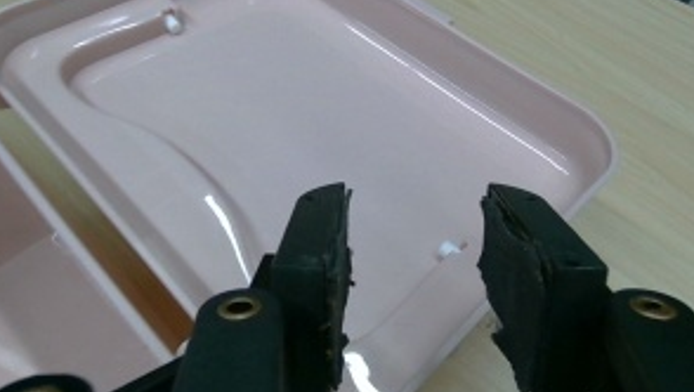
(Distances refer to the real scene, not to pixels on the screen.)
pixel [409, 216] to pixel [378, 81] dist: 7.3 centimeters
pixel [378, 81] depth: 23.2 centimeters
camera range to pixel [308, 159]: 20.3 centimeters
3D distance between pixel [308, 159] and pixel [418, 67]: 7.4 centimeters
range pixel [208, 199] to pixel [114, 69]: 9.1 centimeters
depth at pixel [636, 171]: 29.8 centimeters
